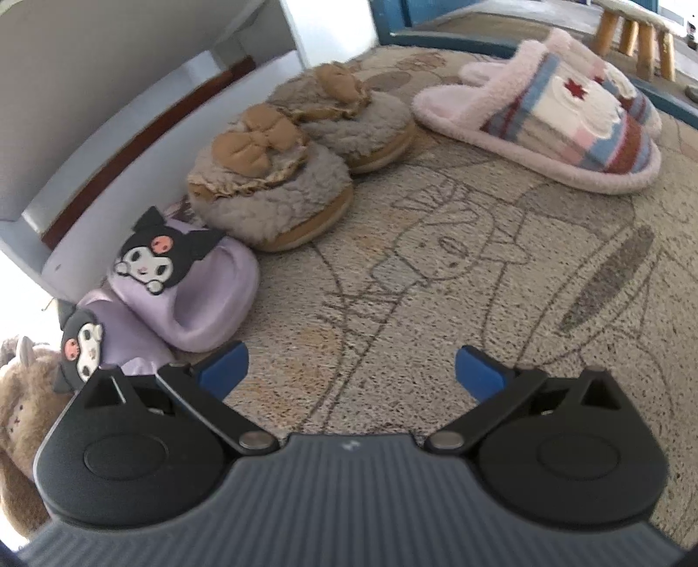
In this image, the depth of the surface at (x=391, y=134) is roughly 26.3 cm.
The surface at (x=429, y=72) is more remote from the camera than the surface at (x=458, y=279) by 20.6 cm.
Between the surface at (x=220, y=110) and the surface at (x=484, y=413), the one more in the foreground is the surface at (x=484, y=413).
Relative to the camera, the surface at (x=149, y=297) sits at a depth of 19.8 cm.
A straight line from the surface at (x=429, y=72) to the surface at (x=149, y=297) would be 47.1 cm long.
